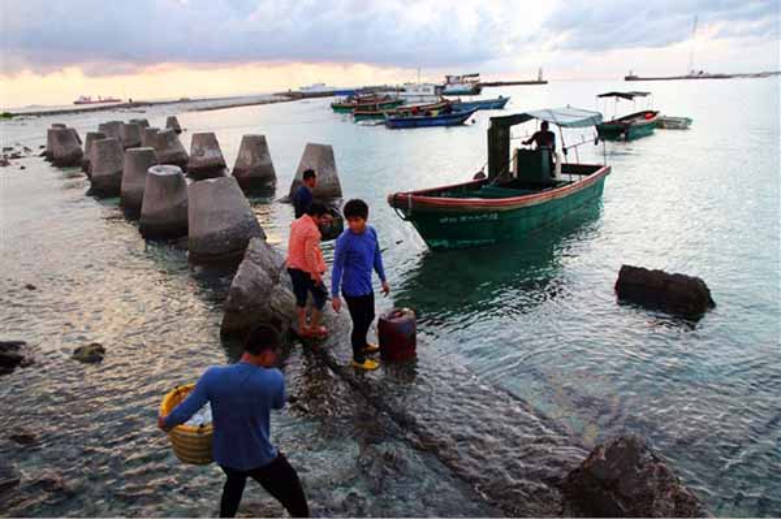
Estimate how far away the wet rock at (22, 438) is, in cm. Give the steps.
Opposite edges: (8, 437), (36, 437)
True size ≈ 29.9 cm
Size in pixels = 36 − 8 = 28 px
Focal length ≈ 560 px
Distance from the camera = focal length × true size ÷ size in pixels = 560 × 29.9 ÷ 28 = 598.0 cm
